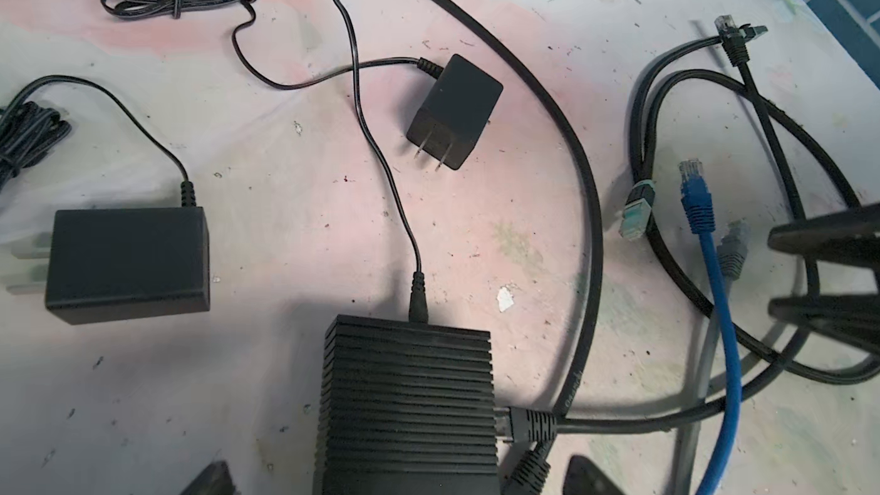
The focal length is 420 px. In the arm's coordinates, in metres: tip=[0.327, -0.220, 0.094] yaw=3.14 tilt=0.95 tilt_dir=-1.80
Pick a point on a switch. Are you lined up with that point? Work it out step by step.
Switch: at (406, 393)
Spot straight below the gripper: (341, 469)
Error right in the picture ~ 0.023 m
Error up in the picture ~ 0.023 m
Picture right, in the arm's axes = (cos(yaw), sin(yaw)) = (cos(3.14), sin(3.14)) = (-1.000, 0.002)
Picture up, in the arm's axes = (-sin(yaw), cos(yaw)) = (-0.002, -1.000)
Move = error right * picture right + error up * picture up = 0.023 * (-1.000, 0.002) + 0.023 * (-0.002, -1.000) = (-0.023, -0.023) m
New position = tip + move = (0.327, -0.220) + (-0.023, -0.023) = (0.304, -0.243) m
Length of the move = sqrt((-0.023)**2 + (-0.023)**2) = 0.033 m
Lined up (within 0.02 m)? 0.033 >= 0.02, so no
